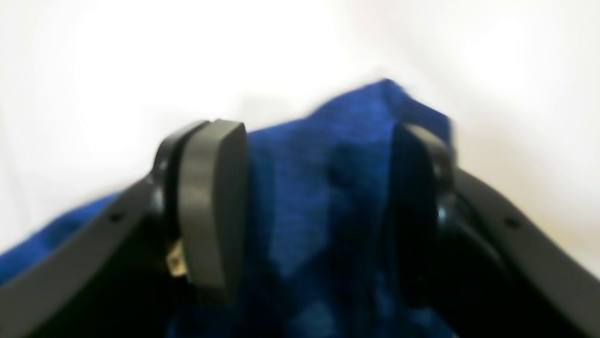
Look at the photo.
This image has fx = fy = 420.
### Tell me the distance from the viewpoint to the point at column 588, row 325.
2.1 in.

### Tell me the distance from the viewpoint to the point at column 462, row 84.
4.8 in.

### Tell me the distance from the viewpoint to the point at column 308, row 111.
5.0 in.

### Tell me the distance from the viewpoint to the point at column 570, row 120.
4.8 in.

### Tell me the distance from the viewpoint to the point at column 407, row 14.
4.7 in.

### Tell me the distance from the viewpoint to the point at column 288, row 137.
4.5 in.

